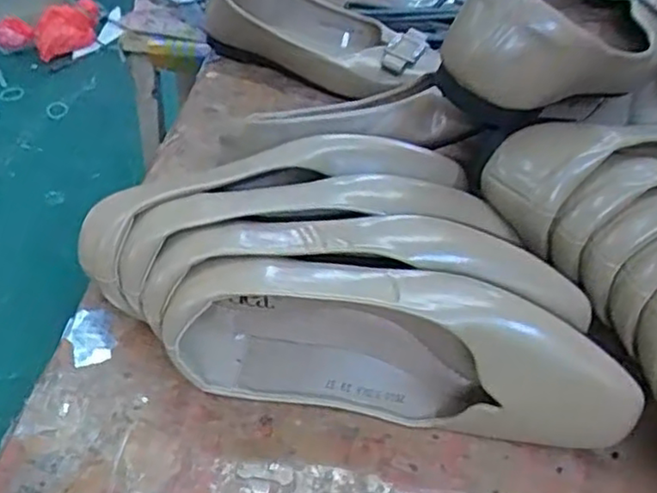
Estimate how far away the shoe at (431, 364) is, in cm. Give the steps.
Opposite edges: (160, 323), (645, 396)
True size across the line of sight: about 24.8 cm
Size in pixels = sqrt((645 - 160)^2 + (396 - 323)^2) = 490 px
Focal length: about 670 px
Distance = focal length * true size / size in pixels = 670 * 24.8 / 490 = 33.9 cm
